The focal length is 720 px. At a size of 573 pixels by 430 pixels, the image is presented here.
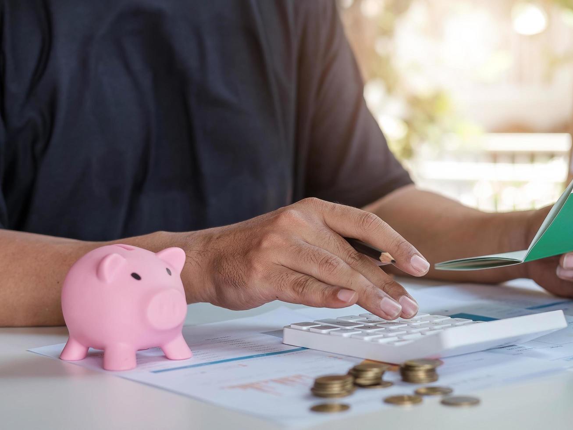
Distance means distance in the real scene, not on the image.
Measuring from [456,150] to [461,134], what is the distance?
193 millimetres

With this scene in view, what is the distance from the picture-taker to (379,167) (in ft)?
4.44

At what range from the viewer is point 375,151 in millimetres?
1376

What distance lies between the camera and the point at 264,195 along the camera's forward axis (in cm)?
126

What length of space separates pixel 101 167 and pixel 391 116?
3776mm

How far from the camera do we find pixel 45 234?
1.09m

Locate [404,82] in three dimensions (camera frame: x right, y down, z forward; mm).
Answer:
(809, -907, 4864)

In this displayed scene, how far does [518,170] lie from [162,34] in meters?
4.09

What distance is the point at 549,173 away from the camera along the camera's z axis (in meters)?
4.50

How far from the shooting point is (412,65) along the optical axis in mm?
4830

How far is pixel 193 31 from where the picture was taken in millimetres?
1213

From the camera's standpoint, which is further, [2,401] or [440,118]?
[440,118]

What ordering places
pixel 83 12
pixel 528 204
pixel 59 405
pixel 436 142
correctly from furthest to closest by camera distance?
pixel 436 142, pixel 528 204, pixel 83 12, pixel 59 405

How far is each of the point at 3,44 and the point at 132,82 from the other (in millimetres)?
210

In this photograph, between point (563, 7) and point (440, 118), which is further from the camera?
point (440, 118)

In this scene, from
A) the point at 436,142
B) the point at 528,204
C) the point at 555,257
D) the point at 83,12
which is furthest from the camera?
the point at 436,142

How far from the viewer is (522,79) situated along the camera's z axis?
19.2 ft

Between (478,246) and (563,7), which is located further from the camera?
(563,7)

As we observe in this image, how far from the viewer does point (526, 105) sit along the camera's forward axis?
5.93 m

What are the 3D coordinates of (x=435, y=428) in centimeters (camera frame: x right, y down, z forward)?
(9, 12, 41)

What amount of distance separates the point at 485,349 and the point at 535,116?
575cm

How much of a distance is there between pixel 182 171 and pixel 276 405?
2.64 feet

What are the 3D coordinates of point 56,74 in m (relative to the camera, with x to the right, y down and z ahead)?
(-0.32, -0.20, 1.04)
